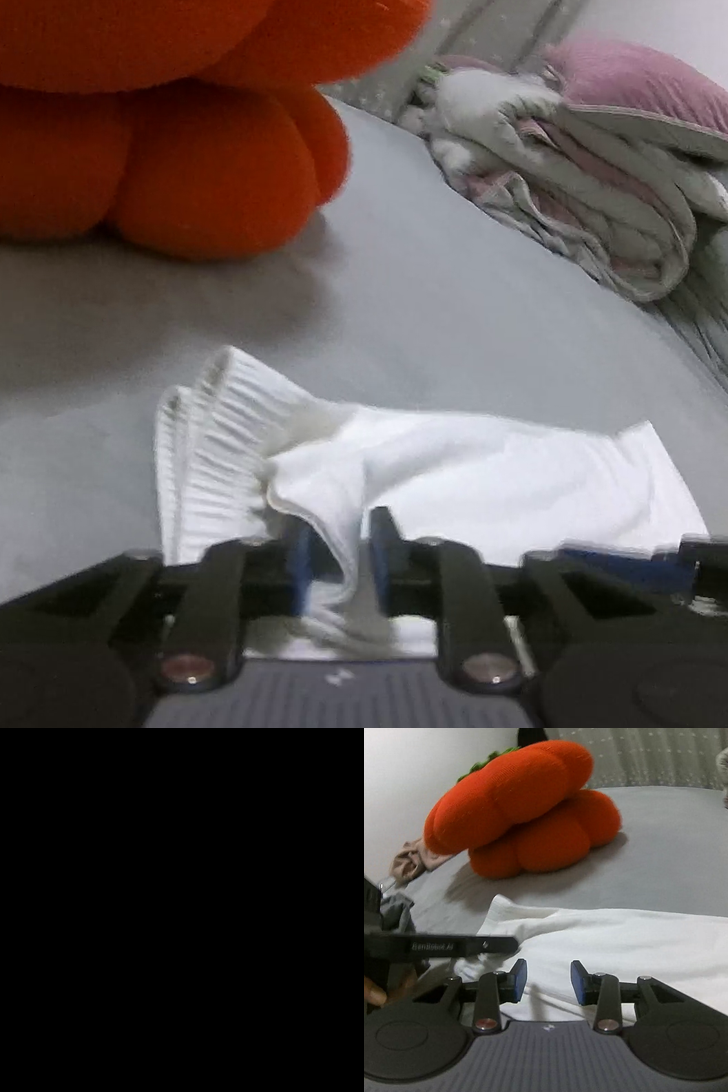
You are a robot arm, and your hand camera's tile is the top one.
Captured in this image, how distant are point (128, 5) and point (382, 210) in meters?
0.452

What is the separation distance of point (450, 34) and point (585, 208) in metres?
1.611

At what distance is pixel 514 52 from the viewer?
197.1 cm

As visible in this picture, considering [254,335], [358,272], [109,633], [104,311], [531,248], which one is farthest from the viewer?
[531,248]

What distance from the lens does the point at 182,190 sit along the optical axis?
219 millimetres

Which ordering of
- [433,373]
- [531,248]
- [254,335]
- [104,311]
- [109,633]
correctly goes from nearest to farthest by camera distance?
1. [109,633]
2. [104,311]
3. [254,335]
4. [433,373]
5. [531,248]

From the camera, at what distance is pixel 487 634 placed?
0.222ft

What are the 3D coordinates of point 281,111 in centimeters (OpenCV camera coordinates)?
(-4.2, -13.6, 25.1)

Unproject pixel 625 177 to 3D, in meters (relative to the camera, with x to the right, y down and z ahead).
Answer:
(0.450, -0.325, 0.771)

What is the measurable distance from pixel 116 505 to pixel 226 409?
0.142 ft

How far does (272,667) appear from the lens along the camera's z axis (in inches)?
2.40

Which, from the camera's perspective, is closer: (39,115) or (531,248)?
(39,115)

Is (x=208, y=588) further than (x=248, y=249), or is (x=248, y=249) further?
(x=248, y=249)

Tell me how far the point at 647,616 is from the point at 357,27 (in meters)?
0.201

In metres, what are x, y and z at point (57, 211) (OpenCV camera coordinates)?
(-0.132, -0.069, 0.190)

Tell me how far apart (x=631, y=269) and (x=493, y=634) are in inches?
37.96

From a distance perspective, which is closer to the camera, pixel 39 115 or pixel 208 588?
pixel 208 588

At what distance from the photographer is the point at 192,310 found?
224 mm

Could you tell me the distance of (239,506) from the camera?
139 millimetres

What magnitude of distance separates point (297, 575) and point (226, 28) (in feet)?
0.524

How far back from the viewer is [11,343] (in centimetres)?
14.9

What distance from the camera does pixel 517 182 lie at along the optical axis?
2.551 feet

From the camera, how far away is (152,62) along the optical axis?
0.141 meters
